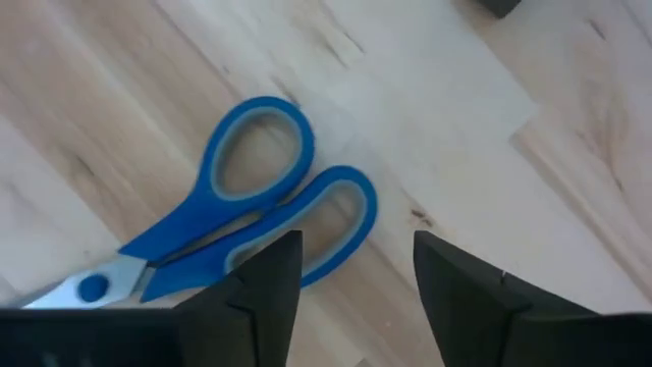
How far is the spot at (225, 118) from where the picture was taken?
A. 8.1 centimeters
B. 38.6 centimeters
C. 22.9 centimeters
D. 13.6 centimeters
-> D
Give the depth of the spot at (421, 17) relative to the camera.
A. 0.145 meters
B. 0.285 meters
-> A
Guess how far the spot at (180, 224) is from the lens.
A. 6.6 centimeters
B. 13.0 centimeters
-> B
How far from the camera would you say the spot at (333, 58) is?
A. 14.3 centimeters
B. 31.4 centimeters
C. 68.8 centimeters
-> A
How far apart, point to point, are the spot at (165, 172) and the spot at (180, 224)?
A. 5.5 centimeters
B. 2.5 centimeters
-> B
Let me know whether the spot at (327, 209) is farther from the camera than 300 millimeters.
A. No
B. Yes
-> A
